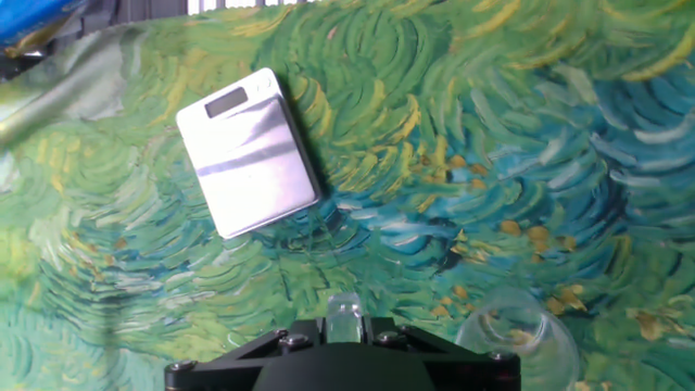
Operator: distance from camera to the empty cup at column 517, row 342 (inches)? Reply in plain English.
Robot: Along the camera's viewing axis, the empty cup at column 517, row 342 is 15.6 in out.
Operator: distance from camera to the spot at pixel column 658, row 230 (inches)? Reply in plain English.
Robot: The estimated depth of the spot at pixel column 658, row 230 from the camera is 14.4 in.
Operator: Report the depth value at the spot at pixel column 489, row 281. [inches] Reply in plain English.
Robot: Looking through the camera, the spot at pixel column 489, row 281 is about 15.8 in away.
Operator: is the spot at pixel column 437, row 218 behind the spot at pixel column 146, row 247 depth-wise
Reply YES or NO.
Robot: NO.
Operator: I want to know how far the spot at pixel column 575, row 343 is from the camera. [inches] Reply in plain English.
Robot: By my estimate, the spot at pixel column 575, row 343 is 15.2 in from the camera.
Operator: Quick one: depth of the spot at pixel column 618, row 289 (inches)? Reply in plain English.
Robot: By my estimate, the spot at pixel column 618, row 289 is 14.8 in from the camera.
